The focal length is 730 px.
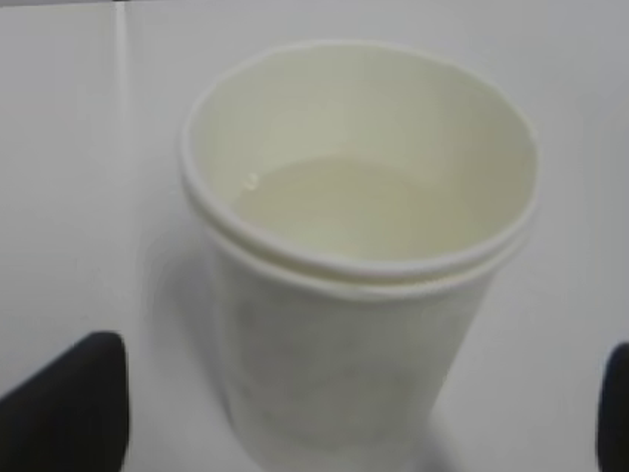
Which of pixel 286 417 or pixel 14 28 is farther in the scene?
pixel 14 28

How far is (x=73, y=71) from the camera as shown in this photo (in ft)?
1.00

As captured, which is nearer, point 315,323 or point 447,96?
point 315,323

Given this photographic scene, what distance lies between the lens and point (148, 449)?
17.9 cm

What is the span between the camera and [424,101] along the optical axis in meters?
0.17

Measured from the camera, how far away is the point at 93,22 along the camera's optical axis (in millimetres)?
338

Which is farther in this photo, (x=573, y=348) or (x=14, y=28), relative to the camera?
(x=14, y=28)

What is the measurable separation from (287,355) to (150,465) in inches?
2.51

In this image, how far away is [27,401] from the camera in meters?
0.09

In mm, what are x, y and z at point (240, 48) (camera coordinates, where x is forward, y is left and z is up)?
(329, 34, 86)

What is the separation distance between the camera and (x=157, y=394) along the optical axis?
190mm

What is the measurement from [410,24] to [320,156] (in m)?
0.21

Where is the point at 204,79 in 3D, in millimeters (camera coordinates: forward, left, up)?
(307, 46, 66)

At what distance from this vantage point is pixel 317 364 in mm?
130

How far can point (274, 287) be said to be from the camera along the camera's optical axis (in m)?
0.12

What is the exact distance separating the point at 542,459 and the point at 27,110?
217 millimetres

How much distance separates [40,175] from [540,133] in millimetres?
190

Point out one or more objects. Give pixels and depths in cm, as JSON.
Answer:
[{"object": "cup", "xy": [350, 339], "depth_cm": 12.2}]
